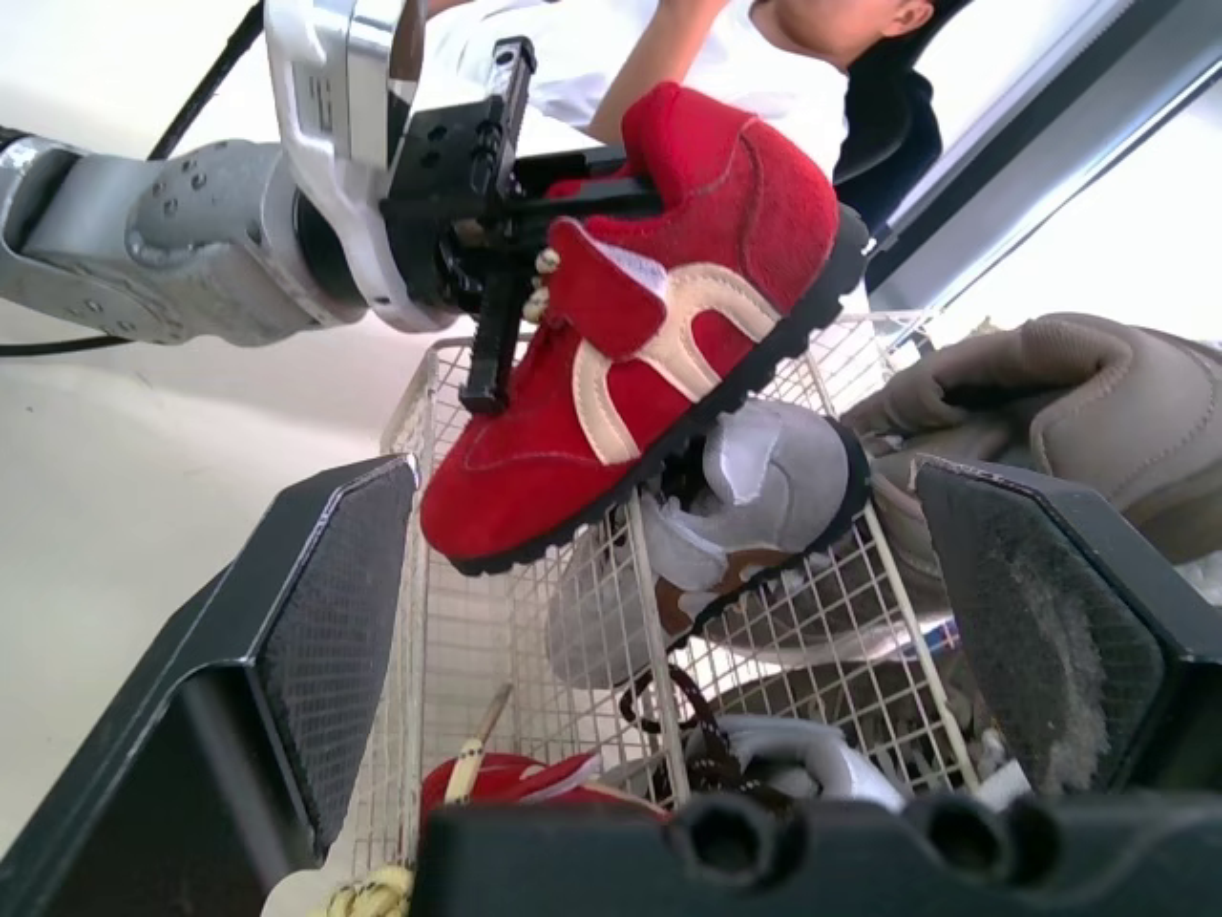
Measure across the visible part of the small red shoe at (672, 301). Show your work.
True size ~ 14.4 cm
Endpoints: (491, 572), (783, 138)
Apparent size = sqrt((783 - 491)**2 + (572 - 138)**2) = 523 px
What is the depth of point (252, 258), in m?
0.224
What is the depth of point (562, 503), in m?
0.204
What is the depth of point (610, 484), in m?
0.198
